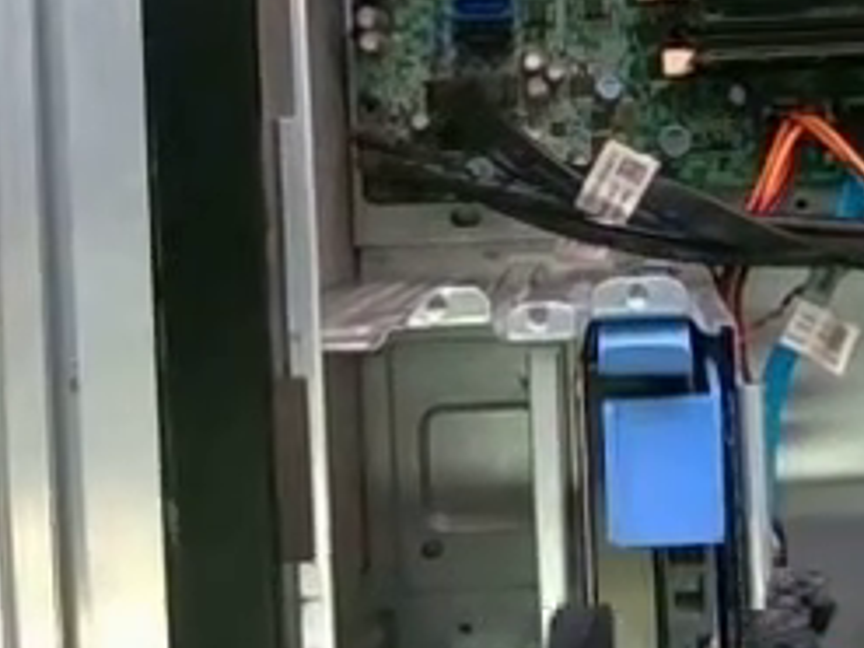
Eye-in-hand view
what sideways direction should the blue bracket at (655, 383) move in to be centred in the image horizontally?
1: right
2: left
2

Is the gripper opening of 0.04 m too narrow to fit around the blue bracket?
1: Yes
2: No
2

